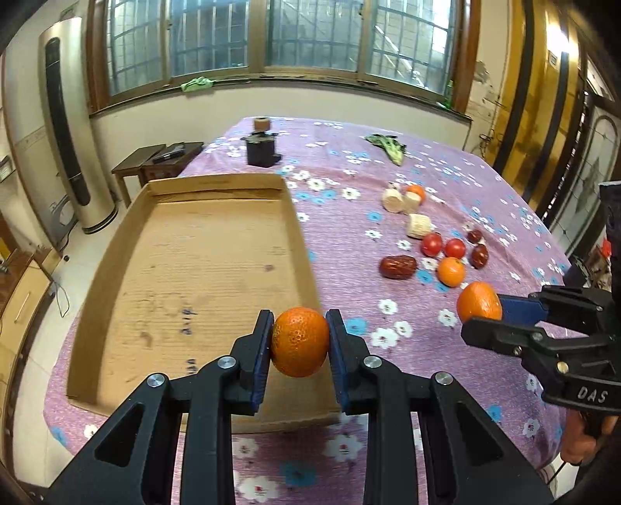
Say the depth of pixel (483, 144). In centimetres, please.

About 114.1 cm.

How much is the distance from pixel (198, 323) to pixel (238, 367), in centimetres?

About 13.2 cm.

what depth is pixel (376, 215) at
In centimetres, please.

About 32.9 cm.

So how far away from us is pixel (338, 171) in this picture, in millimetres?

About 396 mm.

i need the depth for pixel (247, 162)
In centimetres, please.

About 42.4 cm.

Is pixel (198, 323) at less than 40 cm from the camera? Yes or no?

Yes.

